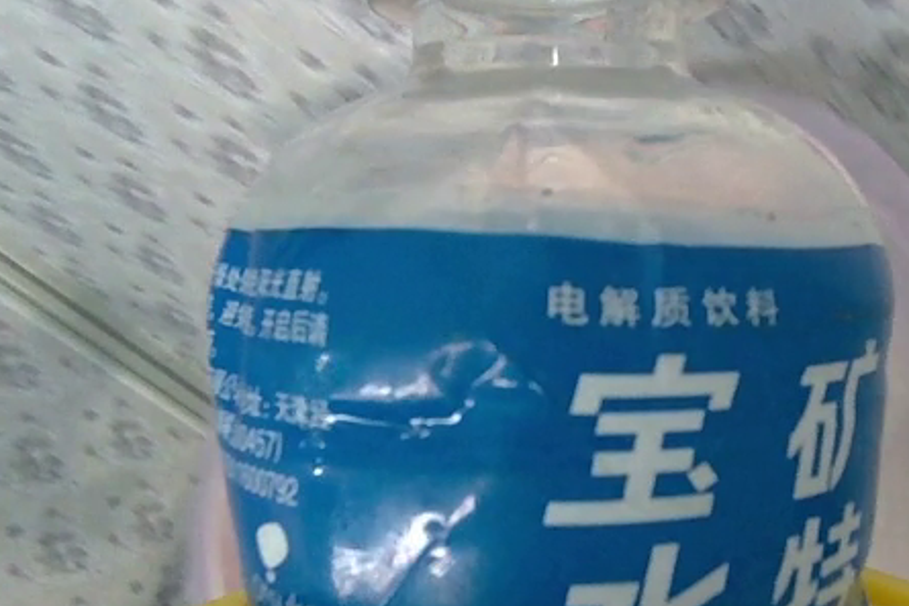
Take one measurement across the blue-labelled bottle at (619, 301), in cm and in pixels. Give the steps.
Actual size ~ 5.8 cm
Endpoints: (213, 301), (889, 301)
Size in pixels = 889 - 213 = 676 px
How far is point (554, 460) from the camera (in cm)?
5.4
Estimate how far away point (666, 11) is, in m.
0.084
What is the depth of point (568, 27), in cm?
8.0
